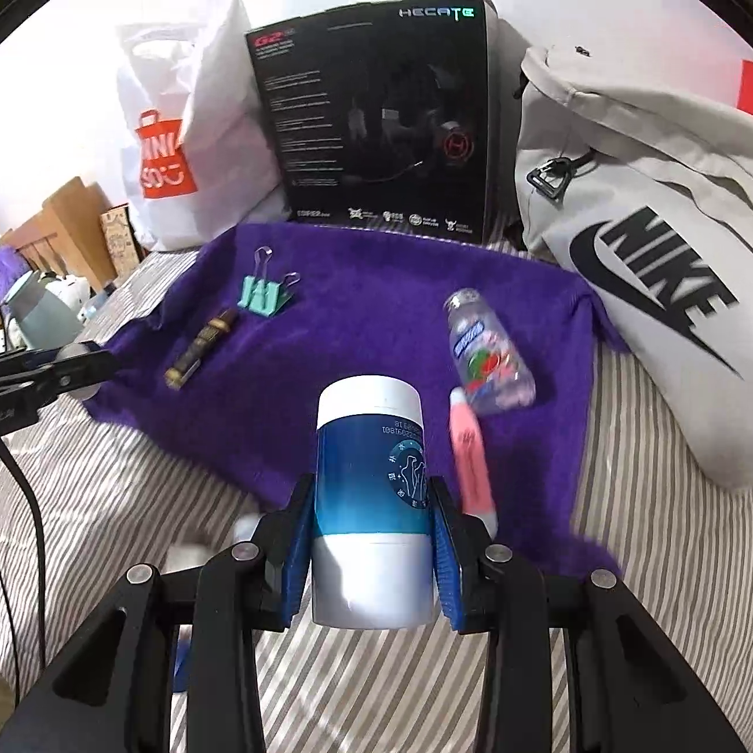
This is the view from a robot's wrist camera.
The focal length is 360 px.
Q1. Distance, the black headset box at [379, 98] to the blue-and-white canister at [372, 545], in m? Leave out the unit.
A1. 0.307

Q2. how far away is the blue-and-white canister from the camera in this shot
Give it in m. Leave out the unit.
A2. 0.085

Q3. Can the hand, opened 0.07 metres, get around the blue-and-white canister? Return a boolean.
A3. True

